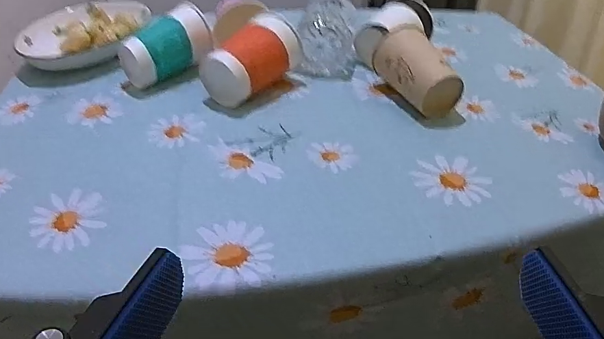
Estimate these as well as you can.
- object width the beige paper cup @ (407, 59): 5.7 cm.
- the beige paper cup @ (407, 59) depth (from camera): 41.5 cm.
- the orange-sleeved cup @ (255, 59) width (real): 6.3 cm.
